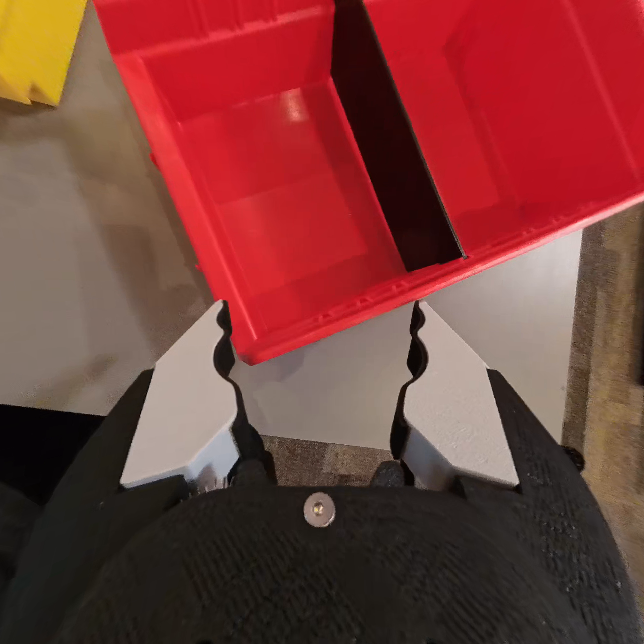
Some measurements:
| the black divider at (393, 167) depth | 19.1 centimetres |
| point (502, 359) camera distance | 24.8 centimetres |
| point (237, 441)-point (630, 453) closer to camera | point (237, 441) |
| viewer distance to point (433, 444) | 6.5 centimetres |
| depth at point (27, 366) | 19.9 centimetres |
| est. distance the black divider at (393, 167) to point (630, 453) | 160.2 centimetres |
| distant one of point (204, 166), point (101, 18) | point (204, 166) |
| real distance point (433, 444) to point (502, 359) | 22.9 centimetres |
